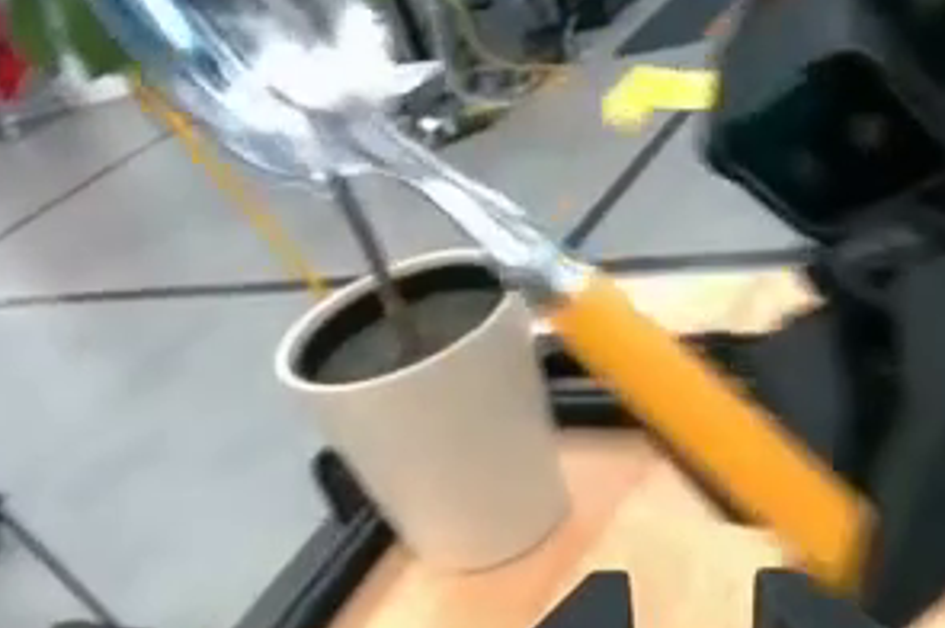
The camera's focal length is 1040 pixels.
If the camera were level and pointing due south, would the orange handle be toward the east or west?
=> West
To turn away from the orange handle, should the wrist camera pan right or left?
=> Left
